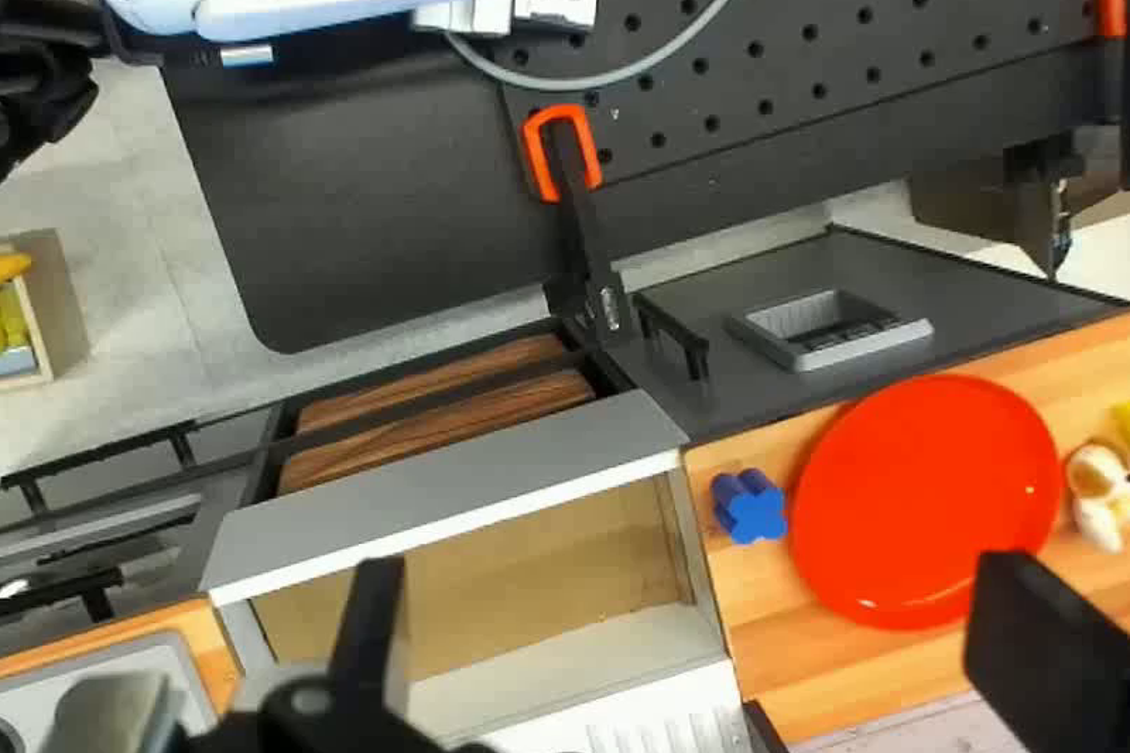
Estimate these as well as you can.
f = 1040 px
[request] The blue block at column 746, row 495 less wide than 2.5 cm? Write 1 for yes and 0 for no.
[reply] 0
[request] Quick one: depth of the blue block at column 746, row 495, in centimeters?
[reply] I'd estimate 69.1 cm.
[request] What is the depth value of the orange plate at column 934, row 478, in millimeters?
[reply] It's roughly 711 mm from the lens.
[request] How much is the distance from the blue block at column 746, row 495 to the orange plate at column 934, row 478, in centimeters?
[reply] Best guess: 13.5 cm.
